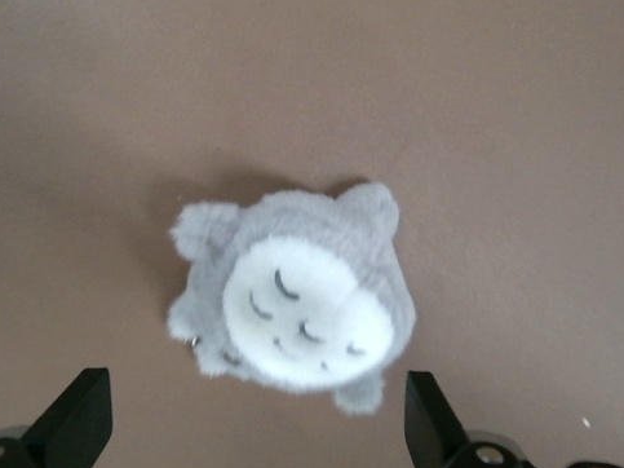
Operator: left or right of the jaws: the grey plush toy
Robot: right
Operator: Give the up/down error between the gripper's forward axis and the grey plush toy, measured in the wrist camera view. Use m.
Robot: 0.030 m up
Operator: how much further forward from the jaw tips to the grey plush toy
Use m.
Robot: 0.008 m
